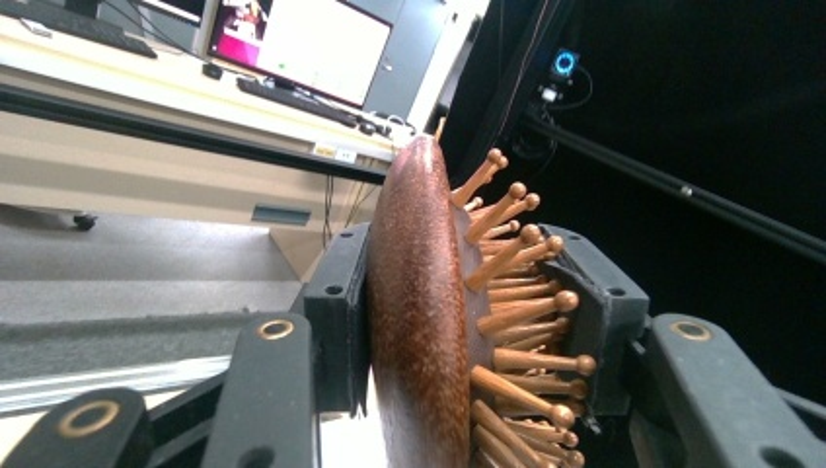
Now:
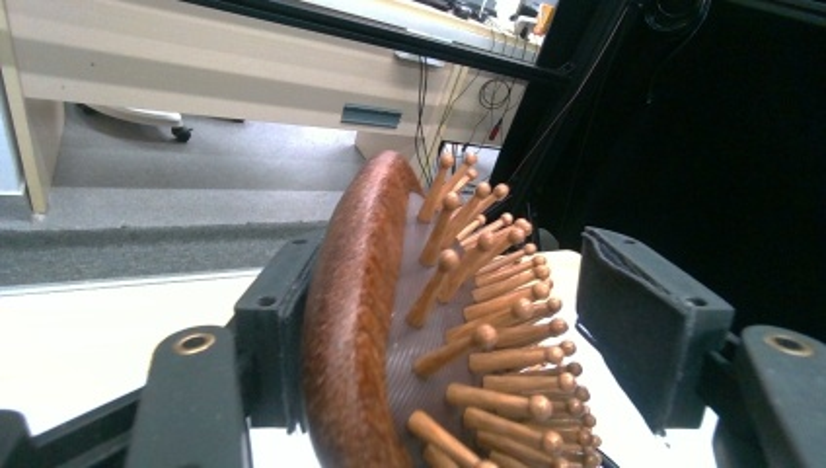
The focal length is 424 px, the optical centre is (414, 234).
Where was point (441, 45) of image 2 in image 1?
[343, 168]
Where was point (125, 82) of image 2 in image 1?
[28, 182]
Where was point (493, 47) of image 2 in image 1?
[394, 159]
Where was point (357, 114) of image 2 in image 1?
[268, 213]
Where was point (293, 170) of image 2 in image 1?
[202, 260]
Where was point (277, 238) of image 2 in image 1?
[178, 331]
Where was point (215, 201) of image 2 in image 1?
[114, 294]
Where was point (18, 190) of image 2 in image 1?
out of view
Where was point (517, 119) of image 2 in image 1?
hidden
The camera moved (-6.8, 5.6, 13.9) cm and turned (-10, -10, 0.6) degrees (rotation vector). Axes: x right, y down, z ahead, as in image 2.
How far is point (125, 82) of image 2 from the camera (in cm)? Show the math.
In image 1: (28, 182)
Lens distortion: small
Corrected for the turn = (28, 182) rotated by (10, 10, -0.6) degrees = (135, 120)
Parallax in y = 120 - 82 = 38 px
Pixels from centre = 120 - 234 = -114 px
Depth = (focal length × move down - pixels from centre × move ahead) / parallax = (424 × 5.6 - (-114) × 13.9) / 38 = (2374.4 - (-1584.6)) / 38 = 3959 / 38 = 104.2 cm
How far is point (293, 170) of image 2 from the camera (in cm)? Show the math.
In image 1: (202, 260)
Lens distortion: small
Corrected for the turn = (202, 260) rotated by (10, 10, -0.6) degrees = (287, 188)
Parallax in y = 188 - 170 = 18 px
Pixels from centre = 188 - 234 = -46 px
Depth = (focal length × move down - pixels from centre × move ahead) / parallax = (424 × 5.6 - (-46) × 13.9) / 18 = (2374.4 - (-639.4)) / 18 = 3013.8 / 18 = 167.4 cm
